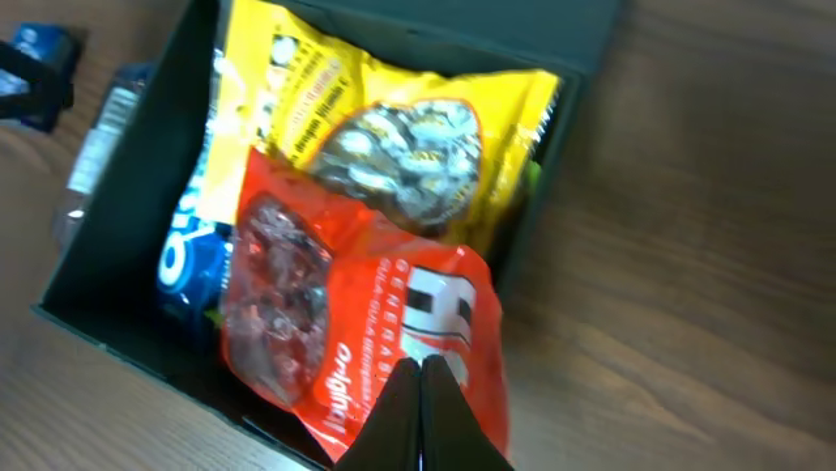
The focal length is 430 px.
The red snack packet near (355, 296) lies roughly 1.8 inches from the fingertips.
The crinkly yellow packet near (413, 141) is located 5.1 inches from the end effector's fingertips.
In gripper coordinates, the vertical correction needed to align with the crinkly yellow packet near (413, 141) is 1.1 inches up.
